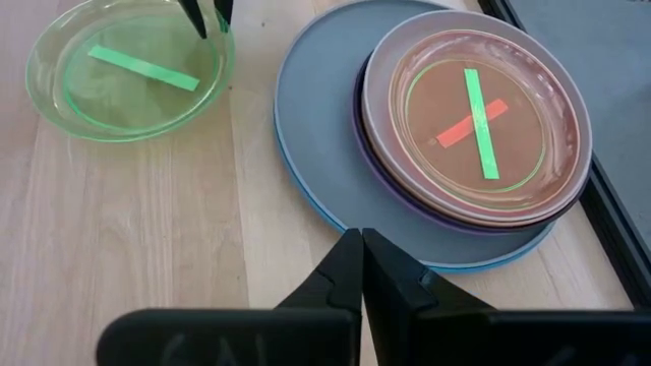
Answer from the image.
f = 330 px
- How far would I have to move to get from the spot at [335, 297] to the spot at [28, 119] in a straight line? Give it in centimetres.
- It's about 30.0 cm.
- Identify the one closer to the camera: the spot at [335, 297] or the spot at [28, 119].
- The spot at [335, 297], I think.
- Determine whether the spot at [265, 251] or the spot at [350, 244] is closer to the camera.
- The spot at [350, 244] is closer.
